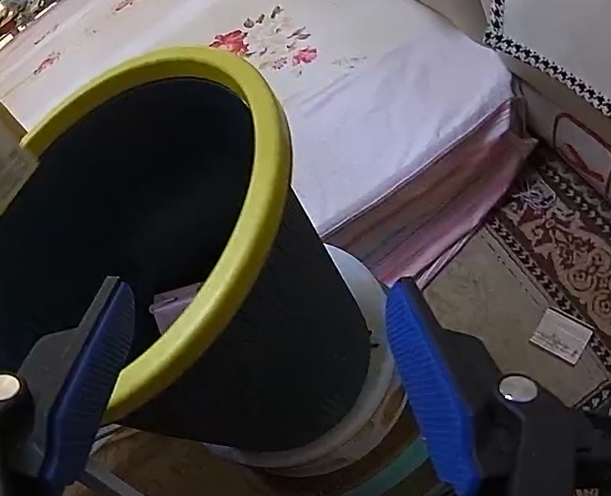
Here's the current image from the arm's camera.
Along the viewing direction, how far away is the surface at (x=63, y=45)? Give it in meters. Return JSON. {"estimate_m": 1.623}
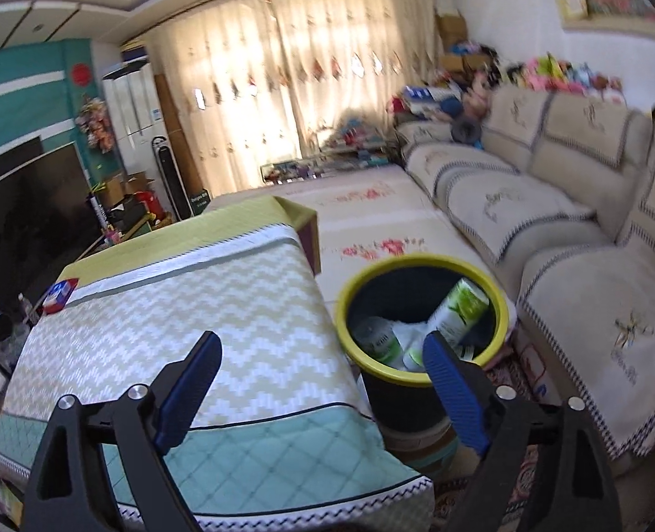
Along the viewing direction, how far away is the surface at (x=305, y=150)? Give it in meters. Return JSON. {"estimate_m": 2.750}
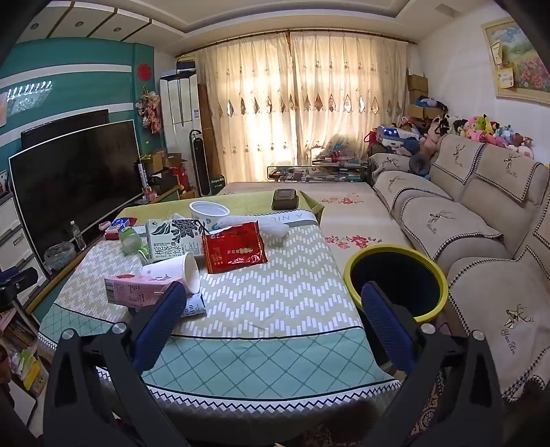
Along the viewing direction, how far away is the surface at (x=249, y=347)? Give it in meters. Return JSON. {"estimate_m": 0.227}
